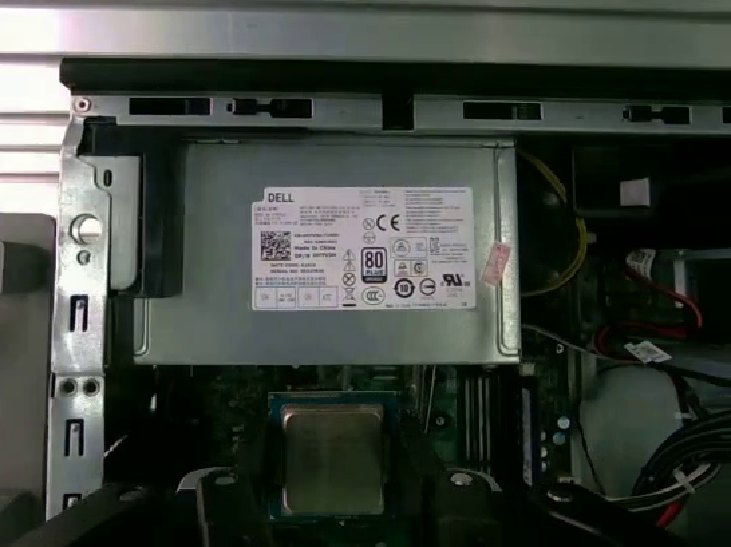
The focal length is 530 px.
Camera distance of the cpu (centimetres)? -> ~15.0 centimeters
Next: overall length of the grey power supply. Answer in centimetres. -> ~11.6 centimeters
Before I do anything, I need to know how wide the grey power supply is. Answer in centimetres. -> ~7.8 centimeters
